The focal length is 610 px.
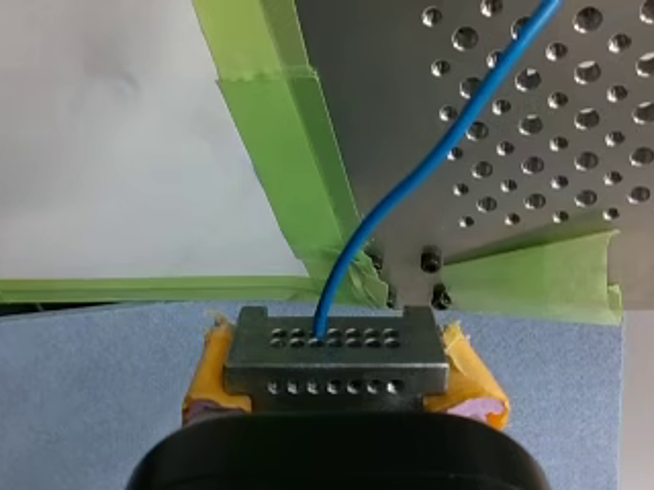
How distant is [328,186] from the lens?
29.2 centimetres

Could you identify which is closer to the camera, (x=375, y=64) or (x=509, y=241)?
(x=375, y=64)

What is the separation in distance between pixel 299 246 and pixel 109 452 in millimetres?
290

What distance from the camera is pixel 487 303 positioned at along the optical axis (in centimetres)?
31.7

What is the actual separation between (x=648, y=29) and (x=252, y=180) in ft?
0.578

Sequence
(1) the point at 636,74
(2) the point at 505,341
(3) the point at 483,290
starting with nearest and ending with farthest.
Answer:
(1) the point at 636,74
(3) the point at 483,290
(2) the point at 505,341

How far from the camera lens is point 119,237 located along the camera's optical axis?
1.196ft

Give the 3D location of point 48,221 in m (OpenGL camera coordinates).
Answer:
(-0.166, 0.014, -0.368)

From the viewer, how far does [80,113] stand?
0.971ft

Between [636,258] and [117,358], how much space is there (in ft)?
1.126

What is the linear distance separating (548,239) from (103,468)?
41.3cm

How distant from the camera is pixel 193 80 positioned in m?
0.264

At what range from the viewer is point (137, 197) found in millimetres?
332

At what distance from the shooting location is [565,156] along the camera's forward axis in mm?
251

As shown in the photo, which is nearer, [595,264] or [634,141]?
[634,141]

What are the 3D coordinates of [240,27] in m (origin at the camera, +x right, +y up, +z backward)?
(-0.033, 0.084, -0.240)

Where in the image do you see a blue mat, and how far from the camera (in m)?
(41, 388), 0.470 m

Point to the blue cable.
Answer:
(379,215)

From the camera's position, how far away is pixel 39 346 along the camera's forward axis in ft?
1.470
